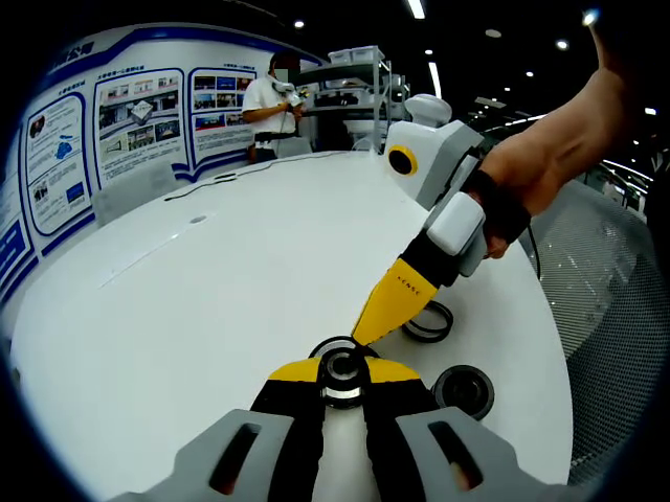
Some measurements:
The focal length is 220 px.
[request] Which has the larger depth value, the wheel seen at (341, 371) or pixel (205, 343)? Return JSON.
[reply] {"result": "pixel (205, 343)"}
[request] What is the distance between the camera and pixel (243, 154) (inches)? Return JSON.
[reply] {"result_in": 88.8}
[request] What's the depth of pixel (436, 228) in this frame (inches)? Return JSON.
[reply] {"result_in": 4.1}
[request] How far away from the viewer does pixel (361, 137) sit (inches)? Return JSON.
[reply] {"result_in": 91.7}
